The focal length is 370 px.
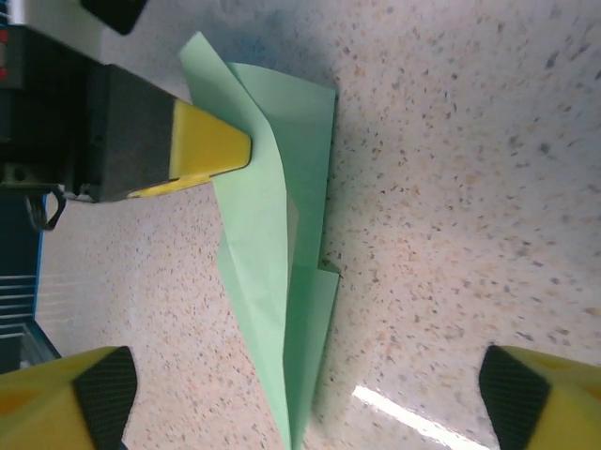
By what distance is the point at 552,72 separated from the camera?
0.131m

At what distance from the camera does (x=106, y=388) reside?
3.21 inches

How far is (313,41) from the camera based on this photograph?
0.213 metres

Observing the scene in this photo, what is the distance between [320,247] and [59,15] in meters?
0.159

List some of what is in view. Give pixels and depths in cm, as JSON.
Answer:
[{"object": "plane", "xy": [277, 244], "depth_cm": 16.5}]

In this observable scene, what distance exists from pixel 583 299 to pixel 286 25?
0.212 meters

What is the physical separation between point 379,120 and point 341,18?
0.067 m

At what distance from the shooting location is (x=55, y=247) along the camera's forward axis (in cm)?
57.1

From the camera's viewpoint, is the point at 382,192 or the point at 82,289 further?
the point at 82,289

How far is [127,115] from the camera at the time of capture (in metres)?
0.158

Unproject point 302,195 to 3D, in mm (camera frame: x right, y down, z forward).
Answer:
(0, -17, 186)

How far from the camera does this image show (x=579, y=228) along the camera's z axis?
123mm

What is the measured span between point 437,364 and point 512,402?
3.04 inches

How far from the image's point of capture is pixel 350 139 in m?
0.191

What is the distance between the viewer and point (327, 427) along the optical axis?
19.2cm

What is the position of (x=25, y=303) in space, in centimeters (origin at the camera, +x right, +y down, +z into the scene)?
(-52.1, 14.1, 68.6)

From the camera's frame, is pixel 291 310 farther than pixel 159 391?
No

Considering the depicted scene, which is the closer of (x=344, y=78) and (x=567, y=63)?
(x=567, y=63)
